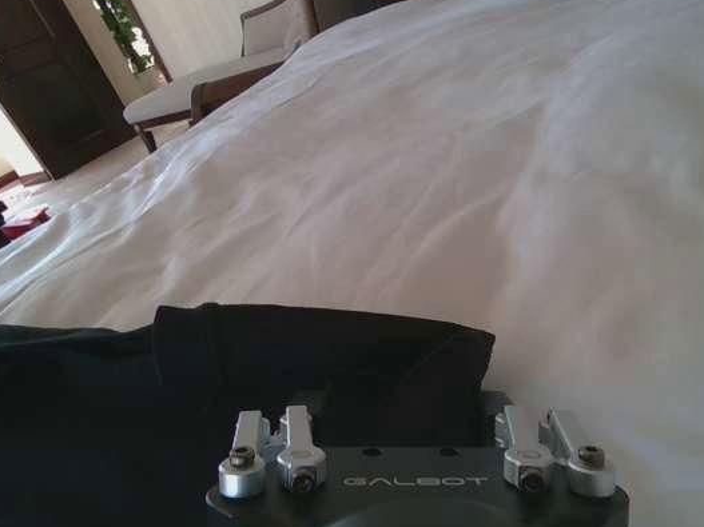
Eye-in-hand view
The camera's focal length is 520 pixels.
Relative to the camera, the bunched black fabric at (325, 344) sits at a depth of 21.3 centimeters.
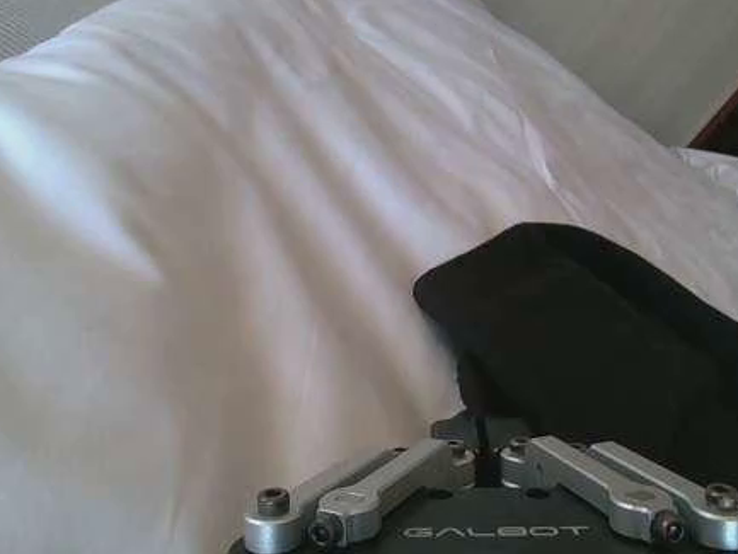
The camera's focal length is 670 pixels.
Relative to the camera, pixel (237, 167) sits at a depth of 27.1 centimeters.
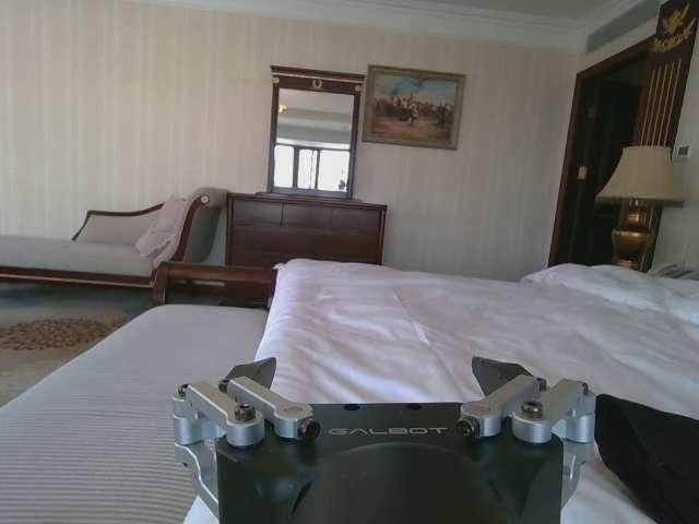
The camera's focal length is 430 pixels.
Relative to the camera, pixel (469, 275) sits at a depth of 377.4 centimeters.
